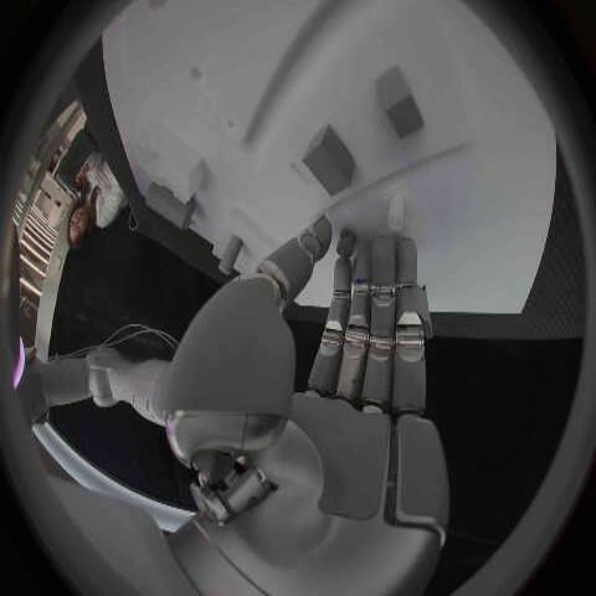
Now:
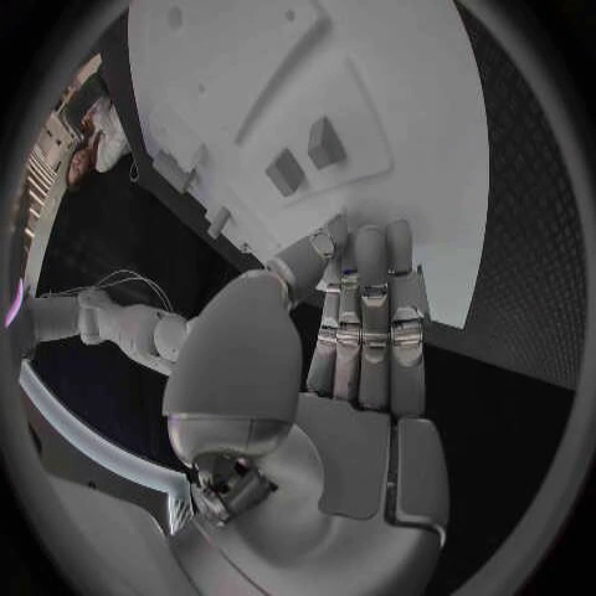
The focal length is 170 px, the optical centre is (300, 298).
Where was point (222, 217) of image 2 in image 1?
[234, 249]
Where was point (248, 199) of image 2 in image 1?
[265, 219]
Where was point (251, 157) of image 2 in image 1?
[268, 157]
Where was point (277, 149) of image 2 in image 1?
[311, 133]
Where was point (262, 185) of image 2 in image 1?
[285, 194]
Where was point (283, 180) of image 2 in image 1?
[334, 168]
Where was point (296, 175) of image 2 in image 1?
[346, 161]
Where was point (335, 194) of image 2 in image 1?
[393, 184]
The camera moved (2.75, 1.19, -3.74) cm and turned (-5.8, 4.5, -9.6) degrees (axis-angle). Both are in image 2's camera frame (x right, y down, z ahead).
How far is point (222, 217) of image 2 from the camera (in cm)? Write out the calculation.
Same point in image 1: (234, 249)
Lens distortion: too large to triangulate
Depth by eye ~ 20.4 cm
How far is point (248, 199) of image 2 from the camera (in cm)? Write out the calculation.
Same point in image 1: (265, 219)
Lens distortion: too large to triangulate
Depth by eye ~ 18.1 cm
